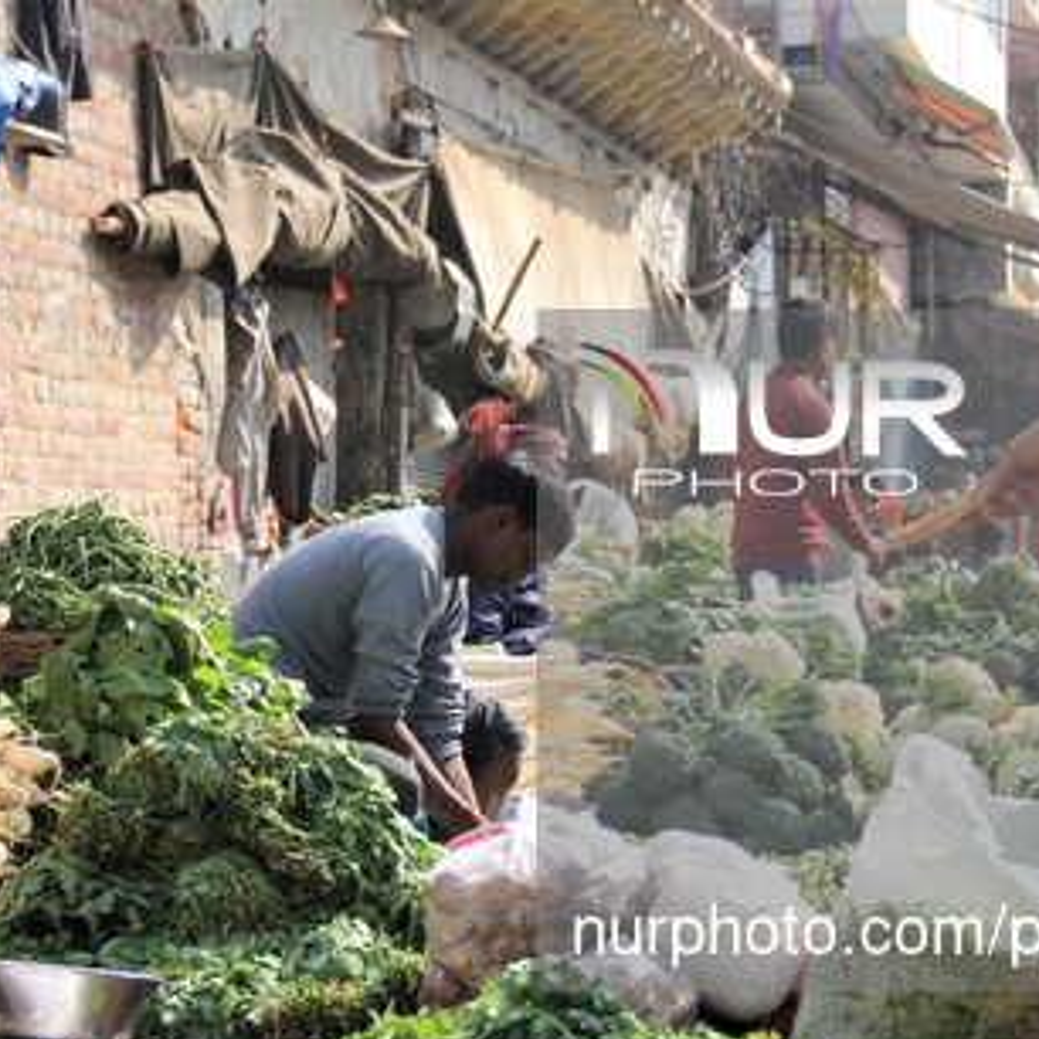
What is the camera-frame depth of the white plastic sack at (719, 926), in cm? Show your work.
Edges: (728, 841), (728, 1020)
Actual size across the line of sight ≈ 30.3 cm
Size in the image = 1020 - 841 = 179 px
Focal length ≈ 2660 px
Distance = focal length · actual size / size in the image = 2660 · 30.3 / 179 = 450.3 cm
